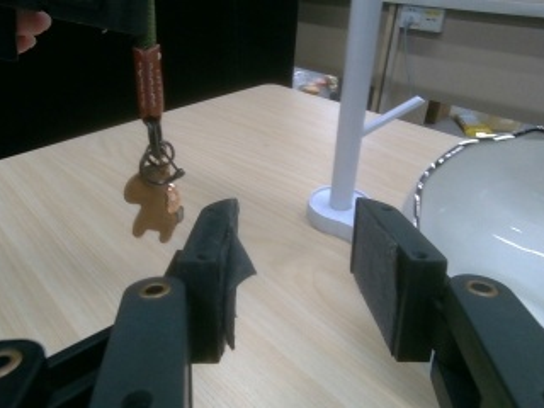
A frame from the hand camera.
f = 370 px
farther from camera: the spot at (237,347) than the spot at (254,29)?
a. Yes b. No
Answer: b.
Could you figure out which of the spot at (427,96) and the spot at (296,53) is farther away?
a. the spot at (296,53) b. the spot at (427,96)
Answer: a.
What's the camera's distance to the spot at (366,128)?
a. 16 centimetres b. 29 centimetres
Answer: b.
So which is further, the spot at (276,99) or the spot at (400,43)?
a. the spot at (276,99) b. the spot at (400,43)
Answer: b.
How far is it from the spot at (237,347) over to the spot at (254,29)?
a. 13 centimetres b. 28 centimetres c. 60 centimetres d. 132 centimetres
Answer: d.
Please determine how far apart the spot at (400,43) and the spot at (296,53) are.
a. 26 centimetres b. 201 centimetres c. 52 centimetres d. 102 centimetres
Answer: c.
